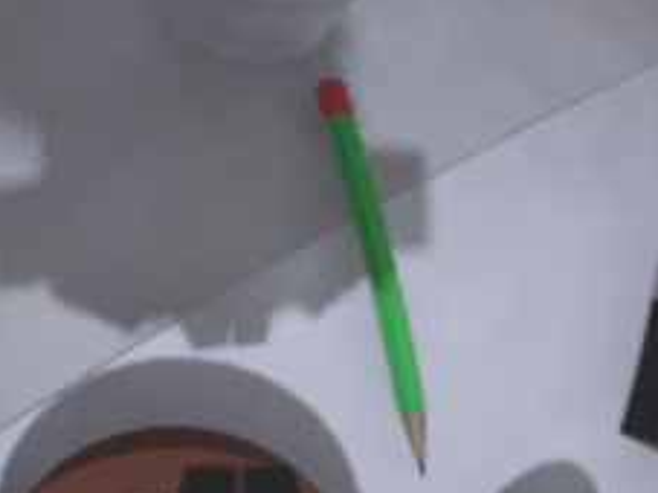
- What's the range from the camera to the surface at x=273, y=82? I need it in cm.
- 14.1 centimetres.
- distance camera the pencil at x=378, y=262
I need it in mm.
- 132 millimetres.
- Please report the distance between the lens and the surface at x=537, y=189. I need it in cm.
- 16.2 centimetres.
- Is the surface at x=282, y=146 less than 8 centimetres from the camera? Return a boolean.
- False
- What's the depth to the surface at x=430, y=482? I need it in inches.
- 5.4 inches.
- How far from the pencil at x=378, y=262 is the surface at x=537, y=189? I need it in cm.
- 6.8 centimetres.
